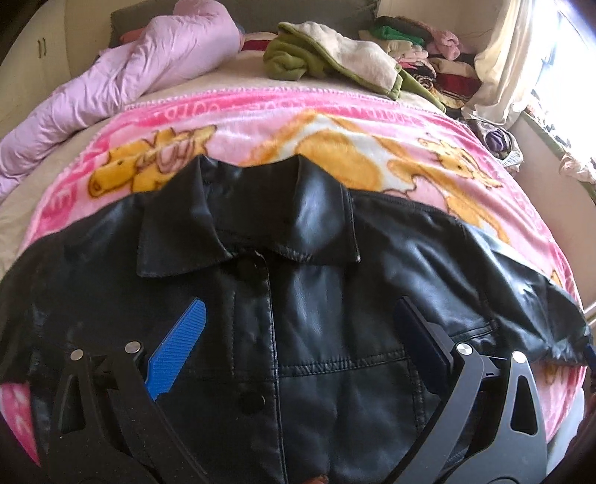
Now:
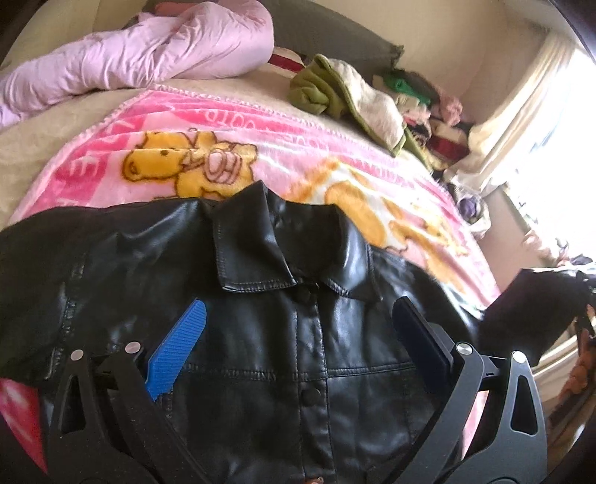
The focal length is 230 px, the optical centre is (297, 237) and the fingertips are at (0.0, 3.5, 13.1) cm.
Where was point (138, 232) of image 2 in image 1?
[80, 238]
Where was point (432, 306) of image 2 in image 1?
[455, 256]
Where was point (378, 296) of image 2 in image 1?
[355, 257]
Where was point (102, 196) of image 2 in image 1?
[73, 219]
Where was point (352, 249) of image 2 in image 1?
[316, 201]
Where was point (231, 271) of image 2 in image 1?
[154, 256]
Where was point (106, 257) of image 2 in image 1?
[60, 267]
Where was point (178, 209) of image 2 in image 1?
[117, 207]
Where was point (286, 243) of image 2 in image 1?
[232, 212]
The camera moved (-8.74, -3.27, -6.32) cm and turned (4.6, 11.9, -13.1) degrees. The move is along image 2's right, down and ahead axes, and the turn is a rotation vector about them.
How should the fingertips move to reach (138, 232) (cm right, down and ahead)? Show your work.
Same point in image 1: (80, 238)
Lens distortion: too large to triangulate
Depth by eye: about 16.5 cm
Right of the camera: about -13.8 cm
Down from the camera: about -0.5 cm
Offset = (right, down, depth) - fingertips = (-13.8, -0.5, 16.5) - (0.0, 3.5, 13.1) = (-13.8, -4.0, 3.4) cm
Between the fingers? no
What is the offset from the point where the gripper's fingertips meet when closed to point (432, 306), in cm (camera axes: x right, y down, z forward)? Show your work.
Same point in image 1: (455, 256)
Lens distortion: too large to triangulate
Depth by eye: about 28.2 cm
Right of the camera: about 19.6 cm
Down from the camera: about 10.1 cm
Offset = (right, down, depth) - fingertips = (19.6, 10.1, 28.2) - (0.0, 3.5, 13.1) = (19.6, 6.6, 15.1) cm
Between the fingers? no
